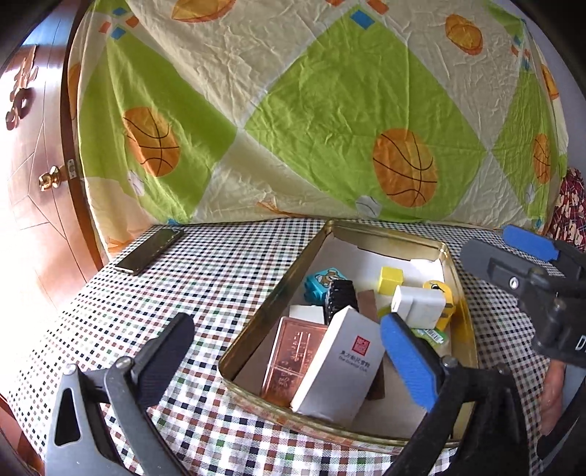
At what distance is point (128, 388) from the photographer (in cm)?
5.0

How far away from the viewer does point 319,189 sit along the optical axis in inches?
16.76

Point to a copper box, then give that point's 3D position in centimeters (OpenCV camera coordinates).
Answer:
[293, 355], at (0.5, 7.6, 14.9)

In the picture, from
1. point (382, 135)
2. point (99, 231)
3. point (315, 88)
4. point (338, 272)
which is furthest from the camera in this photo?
point (99, 231)

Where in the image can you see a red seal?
[361,346]

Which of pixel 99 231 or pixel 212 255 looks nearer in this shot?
pixel 212 255

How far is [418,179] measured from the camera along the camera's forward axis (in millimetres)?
375

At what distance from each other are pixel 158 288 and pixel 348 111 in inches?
16.58

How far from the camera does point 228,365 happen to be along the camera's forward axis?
148mm

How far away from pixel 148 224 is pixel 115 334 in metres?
0.344

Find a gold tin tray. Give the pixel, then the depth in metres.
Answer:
(278, 289), 0.220 metres

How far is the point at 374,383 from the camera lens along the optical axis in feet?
0.498

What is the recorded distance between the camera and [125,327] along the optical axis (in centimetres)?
21.5

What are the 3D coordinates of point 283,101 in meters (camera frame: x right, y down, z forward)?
(-0.005, -0.254, 0.321)

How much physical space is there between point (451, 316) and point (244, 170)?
414mm

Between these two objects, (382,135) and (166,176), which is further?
(166,176)

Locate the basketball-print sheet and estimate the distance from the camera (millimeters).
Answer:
[329, 128], 345 millimeters

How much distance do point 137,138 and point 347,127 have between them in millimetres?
411

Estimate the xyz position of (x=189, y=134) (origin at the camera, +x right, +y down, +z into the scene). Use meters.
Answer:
(-0.186, -0.223, 0.360)

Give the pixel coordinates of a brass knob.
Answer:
(49, 179)

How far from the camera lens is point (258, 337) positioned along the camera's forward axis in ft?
0.626

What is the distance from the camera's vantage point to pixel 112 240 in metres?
0.451

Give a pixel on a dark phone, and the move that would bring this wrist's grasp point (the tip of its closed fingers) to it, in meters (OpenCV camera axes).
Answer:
(150,251), offset (-0.256, -0.033, 0.236)
